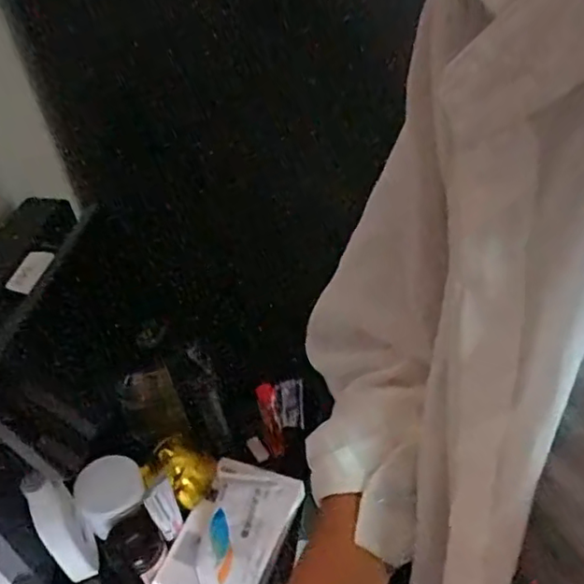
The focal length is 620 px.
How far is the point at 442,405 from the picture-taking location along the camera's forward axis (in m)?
0.282

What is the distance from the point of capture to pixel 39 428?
681 mm

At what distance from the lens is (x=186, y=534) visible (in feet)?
2.259

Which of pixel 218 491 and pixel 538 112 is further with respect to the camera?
pixel 218 491

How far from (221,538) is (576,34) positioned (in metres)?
0.612

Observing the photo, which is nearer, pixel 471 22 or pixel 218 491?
pixel 471 22

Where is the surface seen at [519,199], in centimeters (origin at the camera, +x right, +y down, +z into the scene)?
(8.0, -3.2, 21.8)

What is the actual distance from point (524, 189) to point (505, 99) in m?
0.031

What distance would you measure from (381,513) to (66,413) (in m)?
0.477

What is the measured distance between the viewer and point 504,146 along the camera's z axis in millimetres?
212

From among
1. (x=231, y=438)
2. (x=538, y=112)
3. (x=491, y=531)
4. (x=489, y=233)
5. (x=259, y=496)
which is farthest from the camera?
(x=231, y=438)

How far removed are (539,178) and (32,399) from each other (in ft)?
1.994

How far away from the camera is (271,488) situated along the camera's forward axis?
70.9 cm

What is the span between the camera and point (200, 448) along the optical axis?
794mm

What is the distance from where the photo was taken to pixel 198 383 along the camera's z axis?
765 millimetres

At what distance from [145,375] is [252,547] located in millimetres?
230

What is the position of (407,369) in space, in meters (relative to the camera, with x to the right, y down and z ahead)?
(0.070, 0.047, 0.368)

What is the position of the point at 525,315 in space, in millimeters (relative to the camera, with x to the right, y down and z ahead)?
(87, 9, 228)

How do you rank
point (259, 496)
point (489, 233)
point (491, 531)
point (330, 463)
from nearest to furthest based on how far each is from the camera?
point (489, 233) < point (491, 531) < point (330, 463) < point (259, 496)

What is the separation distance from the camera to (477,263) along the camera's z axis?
0.240 meters

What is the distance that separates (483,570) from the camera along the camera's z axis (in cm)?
26.4

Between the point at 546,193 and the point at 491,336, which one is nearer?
the point at 546,193

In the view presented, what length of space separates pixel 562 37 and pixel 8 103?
49.5cm
